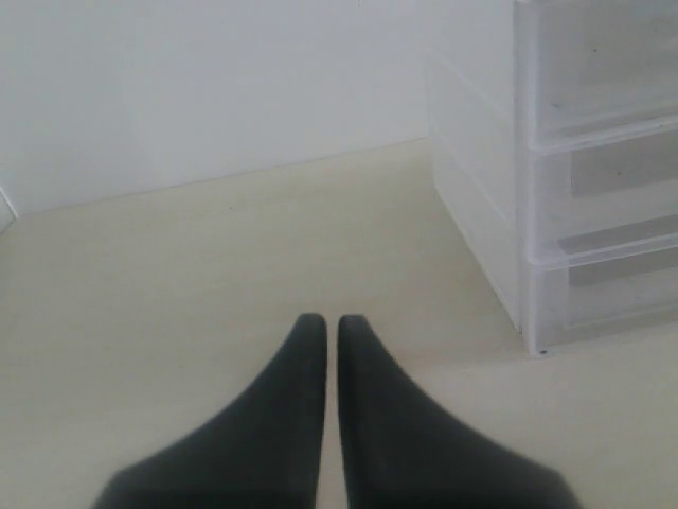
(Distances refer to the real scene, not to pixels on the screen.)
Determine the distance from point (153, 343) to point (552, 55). Just about 0.33m.
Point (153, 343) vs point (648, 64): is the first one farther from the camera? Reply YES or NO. YES
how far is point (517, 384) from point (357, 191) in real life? It's about 0.29m.
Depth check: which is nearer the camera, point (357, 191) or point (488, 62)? Point (488, 62) is closest.
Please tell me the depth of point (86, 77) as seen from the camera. That's 0.57m.
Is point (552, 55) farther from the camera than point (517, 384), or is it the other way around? Point (517, 384) is further away.
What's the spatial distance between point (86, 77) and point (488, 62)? Around 0.46m.
